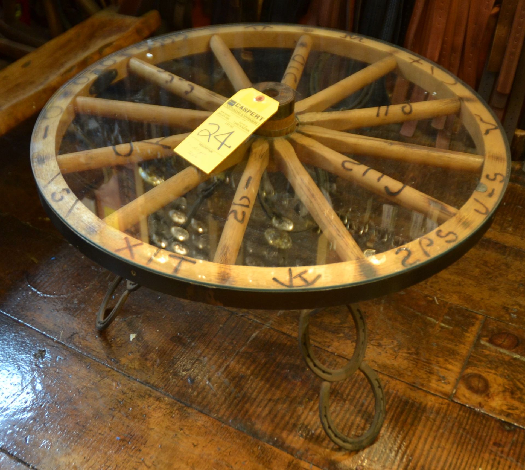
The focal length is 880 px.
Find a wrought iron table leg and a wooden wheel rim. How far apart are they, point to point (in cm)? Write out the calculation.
Wrought iron table leg: at (341, 376), depth ≈ 147.1 cm
Wooden wheel rim: at (284, 277), depth ≈ 117.0 cm
Offset across the image ≈ 20.7 cm
Depth offset = 147.1 - 117.0 = 30.1 cm
Straight-line distance = √(offset across the image² + depth offset²) = √(20.7² + 30.1²) = 36.5 cm
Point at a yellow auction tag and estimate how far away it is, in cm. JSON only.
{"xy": [227, 129], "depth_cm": 131.6}
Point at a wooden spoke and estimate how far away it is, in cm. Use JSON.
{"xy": [392, 149], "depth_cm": 136.9}
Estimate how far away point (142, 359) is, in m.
1.65
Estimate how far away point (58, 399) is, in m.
1.58
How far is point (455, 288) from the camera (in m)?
1.81
